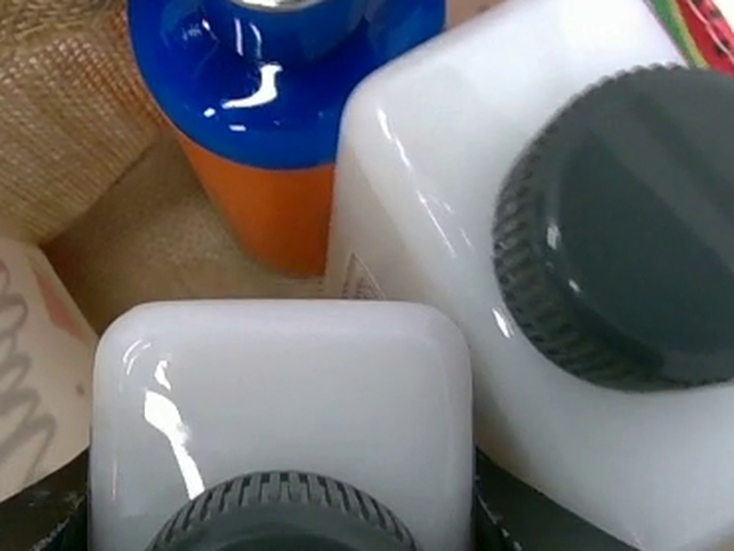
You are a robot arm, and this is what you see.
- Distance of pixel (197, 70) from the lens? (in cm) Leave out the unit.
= 12.7
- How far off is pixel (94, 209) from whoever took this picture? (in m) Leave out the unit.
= 0.246
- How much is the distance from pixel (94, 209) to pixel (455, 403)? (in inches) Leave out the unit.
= 7.3
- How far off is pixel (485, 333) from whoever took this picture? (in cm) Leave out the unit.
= 9.8
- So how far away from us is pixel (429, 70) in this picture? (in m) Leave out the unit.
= 0.104
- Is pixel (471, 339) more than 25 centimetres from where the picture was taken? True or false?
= False
